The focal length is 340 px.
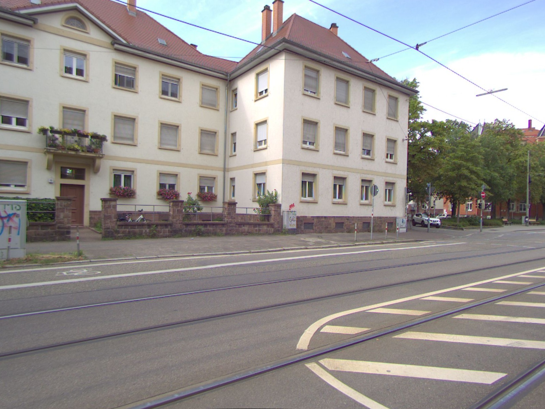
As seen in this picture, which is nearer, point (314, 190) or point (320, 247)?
point (320, 247)

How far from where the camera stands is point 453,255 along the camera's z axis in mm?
11999

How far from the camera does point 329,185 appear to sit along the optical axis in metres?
21.2

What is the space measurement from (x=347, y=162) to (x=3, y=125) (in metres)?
19.2

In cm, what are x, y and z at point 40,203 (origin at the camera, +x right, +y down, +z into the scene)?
(-883, -2, 1228)

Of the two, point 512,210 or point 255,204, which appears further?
point 512,210

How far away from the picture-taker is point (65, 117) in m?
17.5

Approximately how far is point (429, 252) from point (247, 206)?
37.7 feet

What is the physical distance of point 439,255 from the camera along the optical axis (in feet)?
39.0

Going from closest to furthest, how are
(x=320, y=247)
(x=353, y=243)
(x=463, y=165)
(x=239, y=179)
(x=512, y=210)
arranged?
(x=320, y=247) < (x=353, y=243) < (x=239, y=179) < (x=463, y=165) < (x=512, y=210)

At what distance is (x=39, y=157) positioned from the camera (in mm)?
16635

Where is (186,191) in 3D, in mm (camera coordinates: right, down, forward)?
(-4811, -725, 18503)

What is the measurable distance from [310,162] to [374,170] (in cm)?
615

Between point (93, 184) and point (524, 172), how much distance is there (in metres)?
54.6

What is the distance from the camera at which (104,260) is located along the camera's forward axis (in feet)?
29.0

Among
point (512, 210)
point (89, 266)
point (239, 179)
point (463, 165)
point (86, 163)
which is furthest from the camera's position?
point (512, 210)

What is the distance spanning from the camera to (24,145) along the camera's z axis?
16.2 meters

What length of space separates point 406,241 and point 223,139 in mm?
13188

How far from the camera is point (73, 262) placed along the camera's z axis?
8336 millimetres

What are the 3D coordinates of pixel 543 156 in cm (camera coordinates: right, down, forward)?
(4426, -751, 5778)

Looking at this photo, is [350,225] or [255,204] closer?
[255,204]

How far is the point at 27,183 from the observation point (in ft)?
53.5

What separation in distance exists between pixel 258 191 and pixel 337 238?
216 inches
